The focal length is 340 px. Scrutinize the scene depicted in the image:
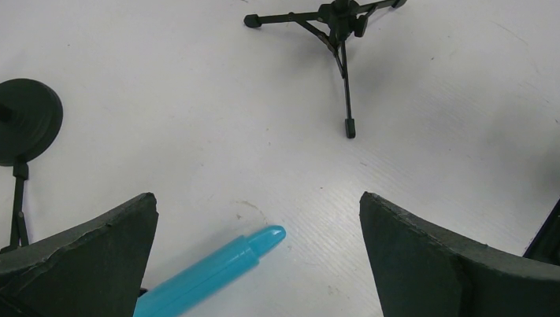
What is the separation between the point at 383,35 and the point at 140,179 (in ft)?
1.071

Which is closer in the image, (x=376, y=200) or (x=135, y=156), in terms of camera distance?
(x=376, y=200)

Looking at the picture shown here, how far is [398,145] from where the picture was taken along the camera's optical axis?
369 millimetres

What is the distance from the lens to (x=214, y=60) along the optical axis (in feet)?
1.348

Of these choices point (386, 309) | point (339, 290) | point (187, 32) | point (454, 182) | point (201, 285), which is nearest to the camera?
point (386, 309)

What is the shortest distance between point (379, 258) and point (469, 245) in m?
0.041

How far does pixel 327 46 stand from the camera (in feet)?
1.308

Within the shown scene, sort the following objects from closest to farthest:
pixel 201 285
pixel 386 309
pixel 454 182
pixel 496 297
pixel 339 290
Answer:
1. pixel 496 297
2. pixel 386 309
3. pixel 201 285
4. pixel 339 290
5. pixel 454 182

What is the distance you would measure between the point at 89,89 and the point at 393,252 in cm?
41.4

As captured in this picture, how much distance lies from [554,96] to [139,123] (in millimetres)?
460

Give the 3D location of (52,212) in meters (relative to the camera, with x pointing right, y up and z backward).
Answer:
(-0.249, -0.059, -0.359)

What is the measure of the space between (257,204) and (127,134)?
0.173 m

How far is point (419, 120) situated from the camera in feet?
1.238

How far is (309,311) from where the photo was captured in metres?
0.322

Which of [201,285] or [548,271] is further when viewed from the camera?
[201,285]

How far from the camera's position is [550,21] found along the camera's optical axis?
40.9 centimetres

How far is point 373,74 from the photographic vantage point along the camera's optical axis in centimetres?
39.7

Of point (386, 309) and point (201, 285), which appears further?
point (201, 285)

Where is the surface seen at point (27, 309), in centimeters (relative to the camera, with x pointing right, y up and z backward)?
(-4.9, -3.0, -6.4)

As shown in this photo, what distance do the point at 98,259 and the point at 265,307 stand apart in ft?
0.855

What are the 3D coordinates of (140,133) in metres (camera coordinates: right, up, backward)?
(-0.160, 0.029, -0.384)

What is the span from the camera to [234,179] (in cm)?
36.4

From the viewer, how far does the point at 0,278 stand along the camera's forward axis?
5.7cm
